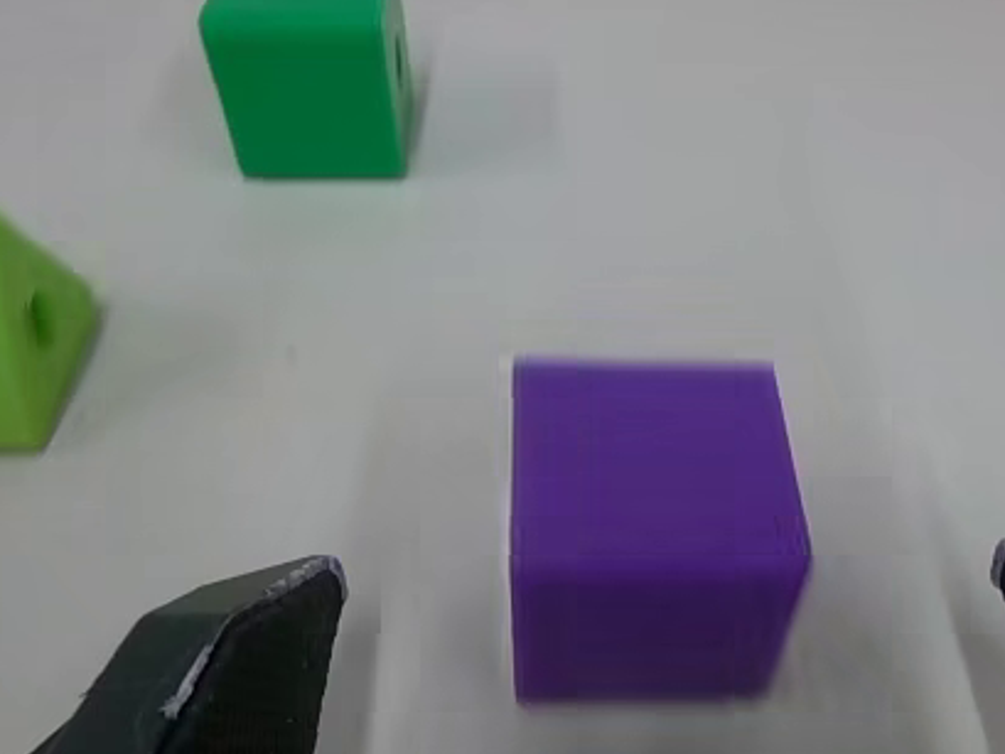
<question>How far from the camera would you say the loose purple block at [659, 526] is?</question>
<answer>9.0 centimeters</answer>
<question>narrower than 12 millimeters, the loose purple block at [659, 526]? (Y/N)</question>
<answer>N</answer>
